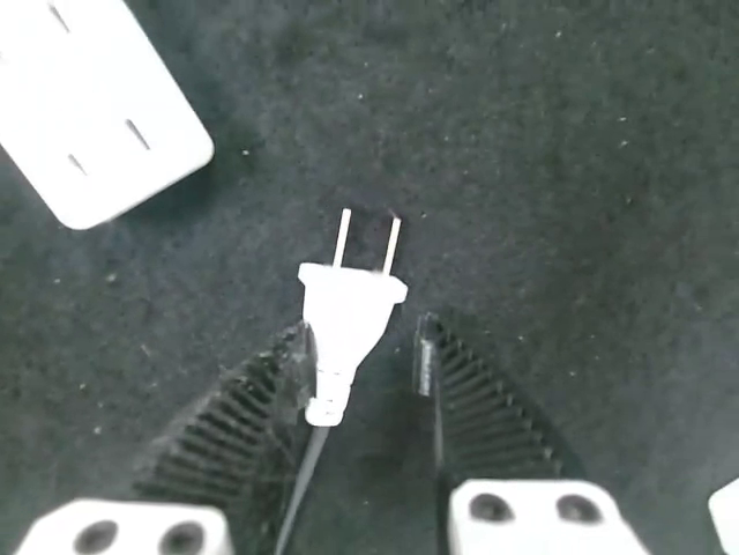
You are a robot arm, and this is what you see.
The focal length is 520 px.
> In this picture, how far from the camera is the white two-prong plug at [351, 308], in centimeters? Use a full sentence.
From the lens, the white two-prong plug at [351, 308] is about 11.7cm away.
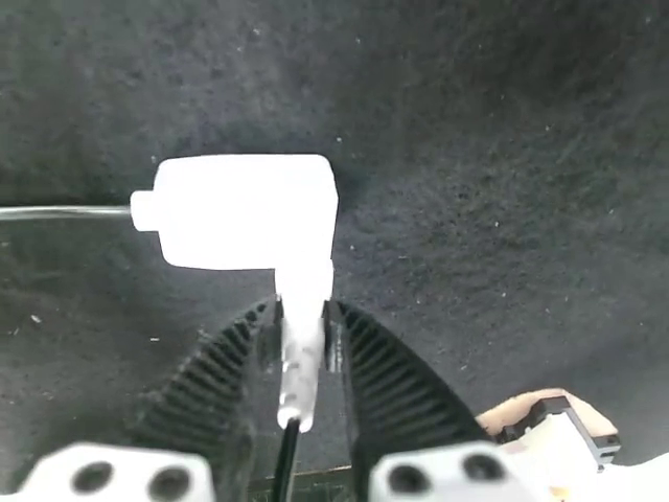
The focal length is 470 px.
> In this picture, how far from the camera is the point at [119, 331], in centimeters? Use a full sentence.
From the lens, the point at [119, 331] is about 17.9cm away.
